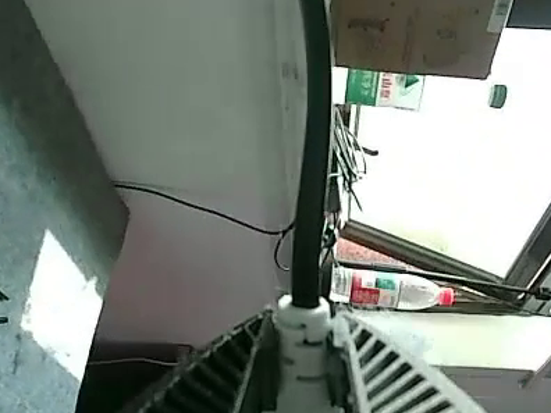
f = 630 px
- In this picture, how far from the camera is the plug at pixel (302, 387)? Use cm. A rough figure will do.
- 13cm
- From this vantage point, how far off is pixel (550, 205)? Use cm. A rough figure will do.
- 138cm
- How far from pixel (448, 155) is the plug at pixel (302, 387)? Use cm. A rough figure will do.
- 126cm
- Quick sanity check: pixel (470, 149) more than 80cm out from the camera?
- yes
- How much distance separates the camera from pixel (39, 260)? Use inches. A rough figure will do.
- 26in
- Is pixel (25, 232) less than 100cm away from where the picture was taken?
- yes
